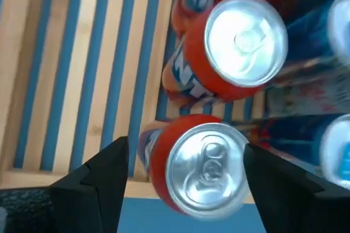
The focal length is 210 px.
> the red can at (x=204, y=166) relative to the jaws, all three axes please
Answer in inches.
Go 0.2 in right, 0.2 in down and 0.2 in back.
